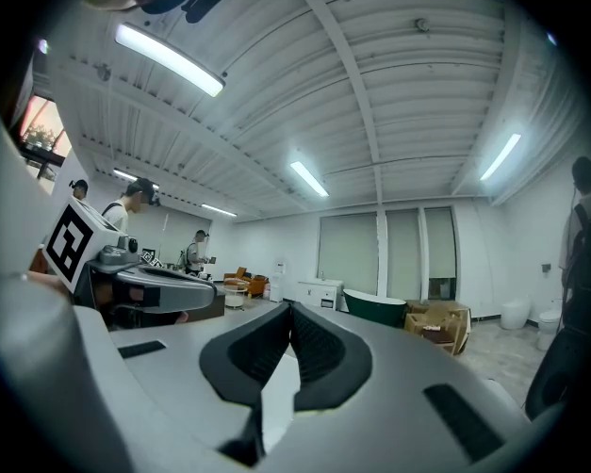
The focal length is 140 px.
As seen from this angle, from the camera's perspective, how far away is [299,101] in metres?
1.29

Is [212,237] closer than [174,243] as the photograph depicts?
No

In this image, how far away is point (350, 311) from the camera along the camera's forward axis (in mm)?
2742

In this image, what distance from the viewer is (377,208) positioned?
3.42 metres

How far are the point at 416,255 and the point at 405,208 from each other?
1.17 meters

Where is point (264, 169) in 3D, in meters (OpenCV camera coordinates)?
(-0.622, -1.353, 2.672)

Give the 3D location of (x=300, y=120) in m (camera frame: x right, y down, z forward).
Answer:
(0.066, -1.521, 1.559)

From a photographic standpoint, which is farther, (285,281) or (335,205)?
(285,281)

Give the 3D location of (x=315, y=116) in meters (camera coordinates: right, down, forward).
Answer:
(0.256, -1.521, 1.484)

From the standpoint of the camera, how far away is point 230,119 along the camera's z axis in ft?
4.98

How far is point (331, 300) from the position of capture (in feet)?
10.10

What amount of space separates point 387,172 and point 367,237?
1704 mm

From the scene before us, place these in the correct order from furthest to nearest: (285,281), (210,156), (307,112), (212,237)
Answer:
(212,237) → (285,281) → (210,156) → (307,112)

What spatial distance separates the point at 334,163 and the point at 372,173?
0.84 metres

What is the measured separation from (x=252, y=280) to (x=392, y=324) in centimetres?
410.3

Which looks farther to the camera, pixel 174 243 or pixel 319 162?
pixel 174 243

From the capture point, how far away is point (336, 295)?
10.009 feet

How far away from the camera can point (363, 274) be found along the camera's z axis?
3373 millimetres

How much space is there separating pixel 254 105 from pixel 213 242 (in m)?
5.75

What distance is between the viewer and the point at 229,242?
6.34 m

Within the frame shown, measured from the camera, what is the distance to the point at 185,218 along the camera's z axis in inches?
196.24

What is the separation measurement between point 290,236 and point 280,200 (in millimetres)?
1249

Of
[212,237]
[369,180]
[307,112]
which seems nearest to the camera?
[307,112]
